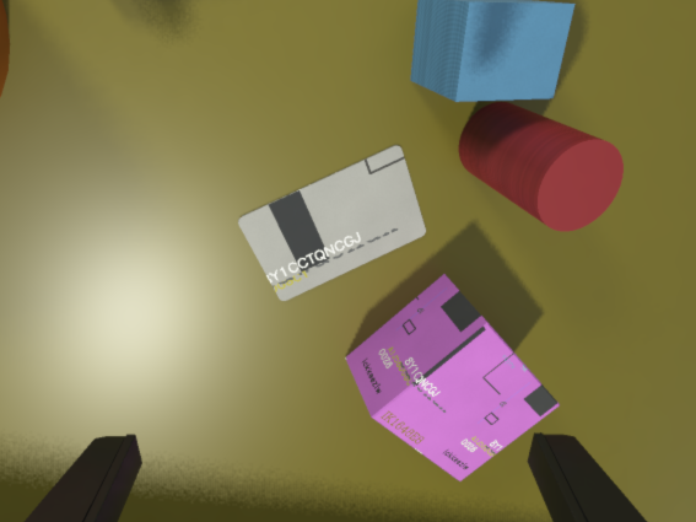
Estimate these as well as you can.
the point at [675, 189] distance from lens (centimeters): 31.1
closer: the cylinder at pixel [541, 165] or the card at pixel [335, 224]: cylinder
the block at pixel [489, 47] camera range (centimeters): 18.8
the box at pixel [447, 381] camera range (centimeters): 26.2
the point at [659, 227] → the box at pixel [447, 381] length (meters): 0.177
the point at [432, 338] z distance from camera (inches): 10.5
